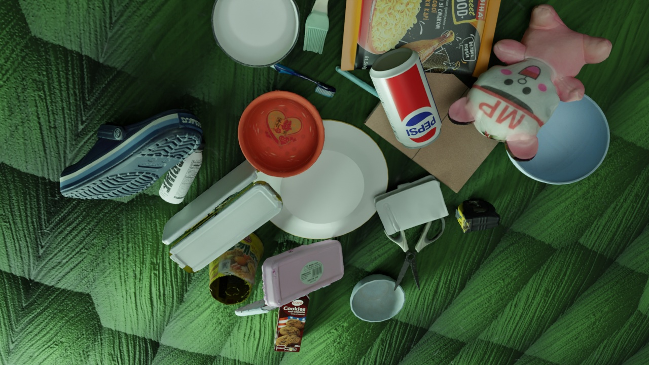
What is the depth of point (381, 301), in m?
0.880
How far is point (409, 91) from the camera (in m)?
0.629
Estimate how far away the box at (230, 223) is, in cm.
76.1
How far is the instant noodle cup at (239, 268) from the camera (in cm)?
79.5
